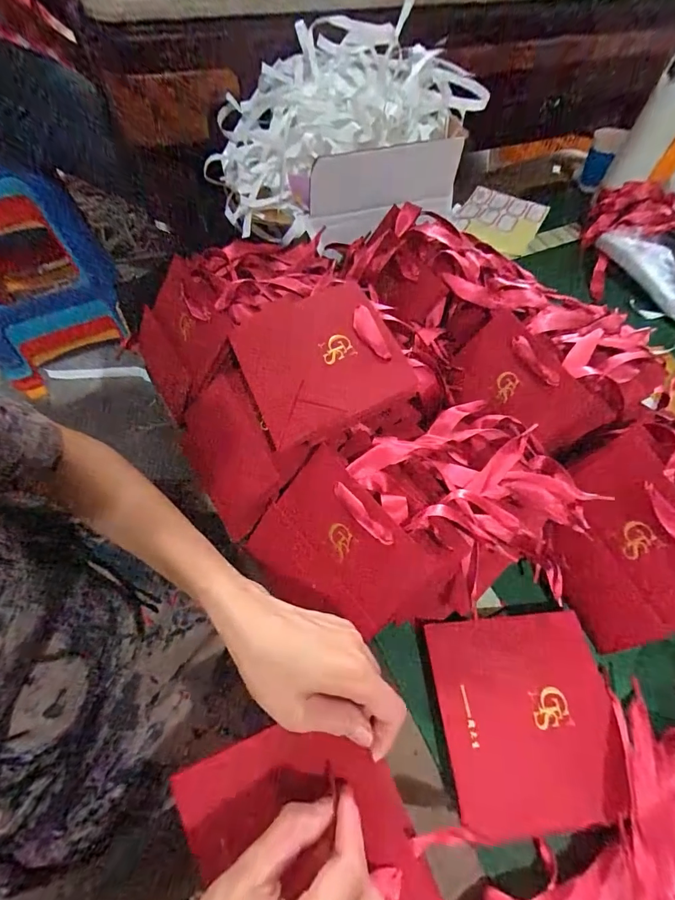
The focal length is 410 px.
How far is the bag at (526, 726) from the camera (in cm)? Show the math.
Edges: (503, 615), (547, 836)
Real span ~ 18.0 cm
Apparent span = sqrt((547 - 503)**2 + (836 - 615)**2) = 225 px
Distance from the camera = focal length * real span / apparent span = 410 * 18.0 / 225 = 32.8 cm
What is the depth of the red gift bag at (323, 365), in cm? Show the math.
Edges: (250, 393), (390, 331)
Real span ~ 15.0 cm
Apparent span = sqrt((390 - 250)**2 + (393 - 331)**2) = 153 px
Distance from the camera = focal length * real span / apparent span = 410 * 15.0 / 153 = 40.2 cm
